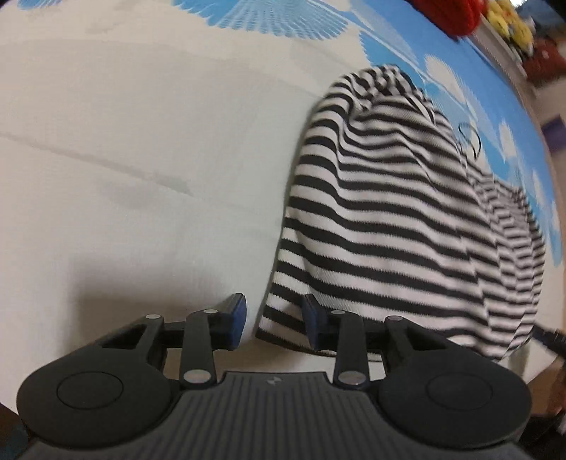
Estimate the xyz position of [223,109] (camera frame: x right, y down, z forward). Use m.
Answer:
(-0.044, -0.104, 0.194)

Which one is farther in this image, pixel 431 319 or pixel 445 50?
pixel 445 50

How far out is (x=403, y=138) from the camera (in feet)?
0.619

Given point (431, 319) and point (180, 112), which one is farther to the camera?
point (180, 112)

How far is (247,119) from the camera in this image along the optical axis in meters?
0.199

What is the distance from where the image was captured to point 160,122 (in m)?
0.174

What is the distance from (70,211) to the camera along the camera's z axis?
0.464 feet

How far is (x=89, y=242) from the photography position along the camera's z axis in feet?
0.473

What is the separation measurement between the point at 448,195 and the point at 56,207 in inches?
11.91

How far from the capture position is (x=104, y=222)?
0.150 metres

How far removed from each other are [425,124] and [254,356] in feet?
0.754

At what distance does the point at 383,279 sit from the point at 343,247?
0.112 feet

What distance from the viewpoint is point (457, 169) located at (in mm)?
180

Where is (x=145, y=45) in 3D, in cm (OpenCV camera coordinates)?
(-12.7, -18.3, 17.7)

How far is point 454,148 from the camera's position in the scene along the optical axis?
0.181 meters

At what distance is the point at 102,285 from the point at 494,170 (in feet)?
1.994

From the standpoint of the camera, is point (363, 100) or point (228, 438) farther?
point (363, 100)
